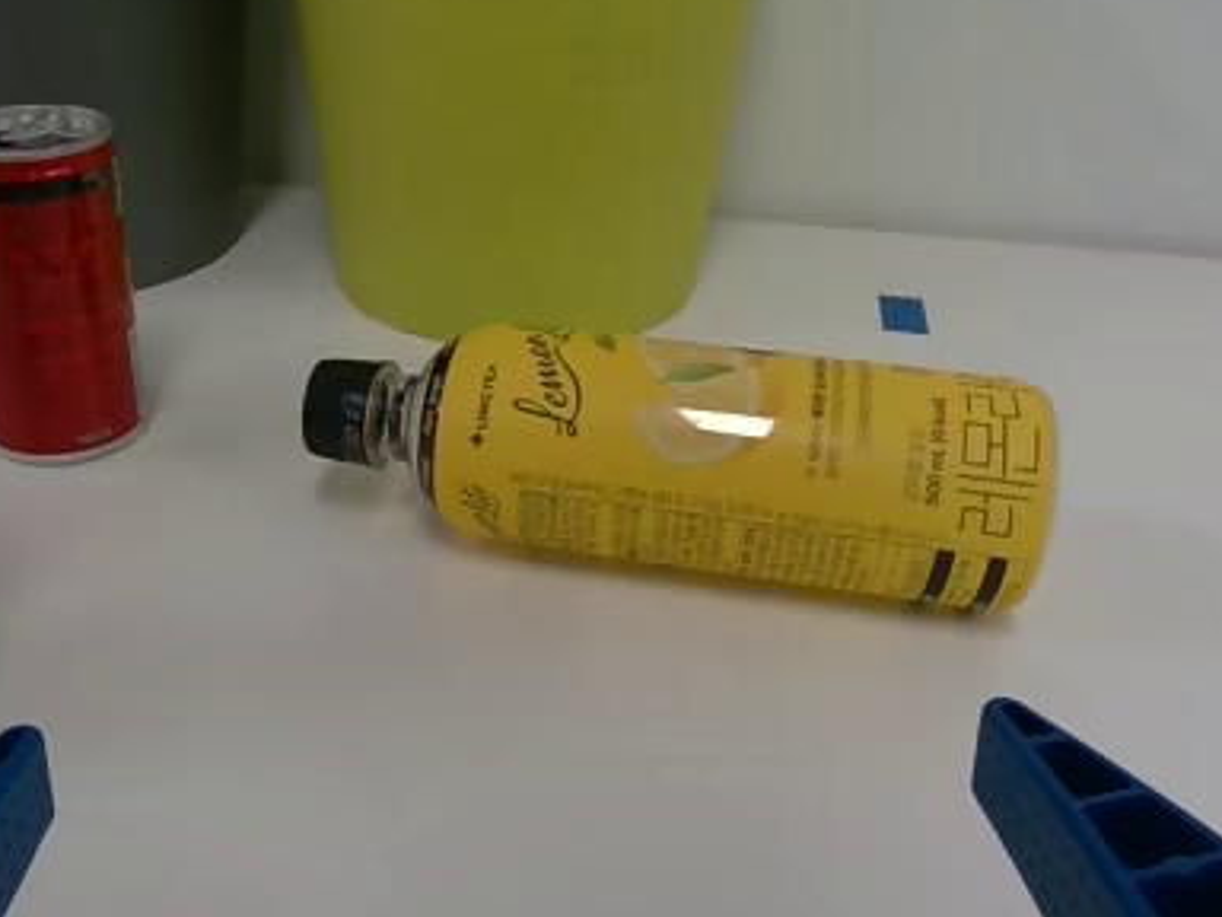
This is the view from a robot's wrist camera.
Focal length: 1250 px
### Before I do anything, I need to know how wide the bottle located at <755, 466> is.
61 millimeters

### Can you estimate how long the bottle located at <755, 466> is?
204 millimeters

